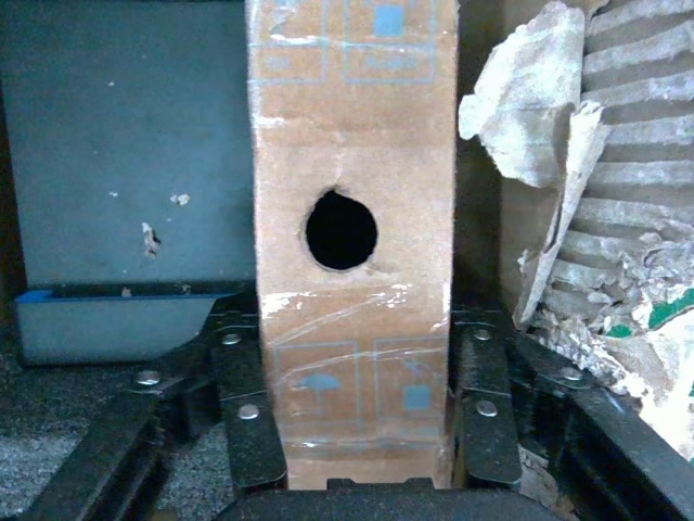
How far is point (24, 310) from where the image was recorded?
0.892ft

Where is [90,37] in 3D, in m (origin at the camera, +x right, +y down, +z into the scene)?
(-0.154, -0.134, 0.276)

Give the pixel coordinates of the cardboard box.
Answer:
[355,131]

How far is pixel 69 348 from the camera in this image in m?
0.279

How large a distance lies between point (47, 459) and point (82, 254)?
137 millimetres

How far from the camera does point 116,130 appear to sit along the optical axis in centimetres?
28.8

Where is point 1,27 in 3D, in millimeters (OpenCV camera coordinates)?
(-206, -139, 271)

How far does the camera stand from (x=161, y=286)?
0.990 ft

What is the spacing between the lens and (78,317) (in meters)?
0.278

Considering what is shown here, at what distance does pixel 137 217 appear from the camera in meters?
0.299

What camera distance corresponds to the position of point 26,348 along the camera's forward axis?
274 millimetres

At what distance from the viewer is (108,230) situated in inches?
11.69

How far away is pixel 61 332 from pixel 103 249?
58 millimetres

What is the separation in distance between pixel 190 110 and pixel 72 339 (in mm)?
159

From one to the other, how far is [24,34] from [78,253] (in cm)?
13.4
